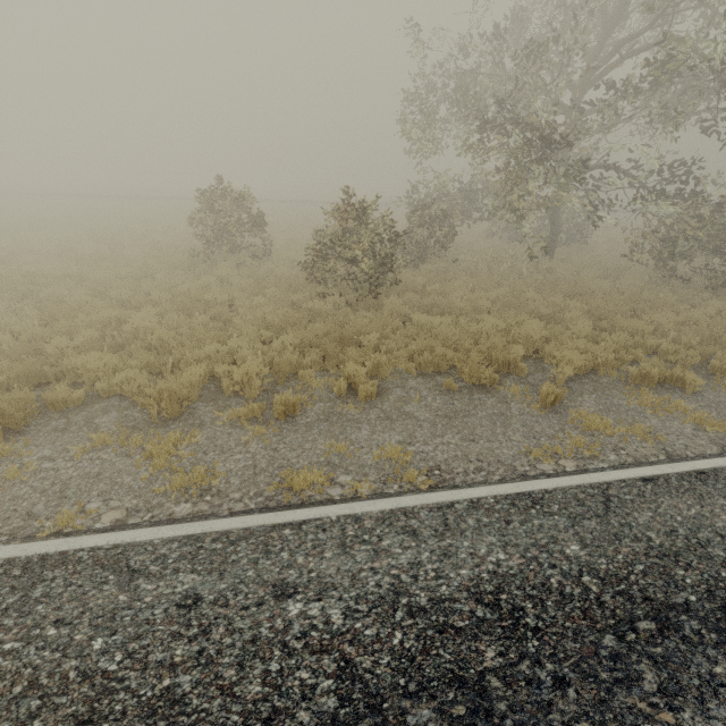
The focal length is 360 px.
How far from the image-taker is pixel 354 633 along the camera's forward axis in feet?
9.88

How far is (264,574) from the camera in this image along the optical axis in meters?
3.46

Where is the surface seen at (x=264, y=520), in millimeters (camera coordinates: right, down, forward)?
(-1092, 1748, 4039)

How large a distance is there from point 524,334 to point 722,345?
4.91m

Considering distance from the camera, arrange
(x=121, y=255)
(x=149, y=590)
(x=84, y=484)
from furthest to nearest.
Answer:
(x=121, y=255)
(x=84, y=484)
(x=149, y=590)

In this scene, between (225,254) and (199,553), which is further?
(225,254)

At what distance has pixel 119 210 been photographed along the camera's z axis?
28422 mm

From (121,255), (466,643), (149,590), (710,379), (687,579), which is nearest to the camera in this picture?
(466,643)

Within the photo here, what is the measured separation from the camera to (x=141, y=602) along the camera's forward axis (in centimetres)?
319

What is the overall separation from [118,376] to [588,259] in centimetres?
1863

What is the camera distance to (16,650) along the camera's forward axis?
285 cm

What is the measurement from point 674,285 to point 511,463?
12.4 m

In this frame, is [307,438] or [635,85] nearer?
[307,438]

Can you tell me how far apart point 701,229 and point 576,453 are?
12076mm

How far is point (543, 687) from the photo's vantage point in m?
2.71

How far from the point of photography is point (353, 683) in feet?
8.88

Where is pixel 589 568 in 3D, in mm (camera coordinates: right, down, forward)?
(2234, 2033, 3584)

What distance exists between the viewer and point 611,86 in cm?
1050

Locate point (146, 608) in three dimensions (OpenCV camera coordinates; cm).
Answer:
(-188, 213, 315)

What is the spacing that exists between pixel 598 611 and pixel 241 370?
17.9 ft

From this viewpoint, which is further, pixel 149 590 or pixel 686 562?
pixel 686 562

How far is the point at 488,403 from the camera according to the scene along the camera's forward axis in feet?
21.5
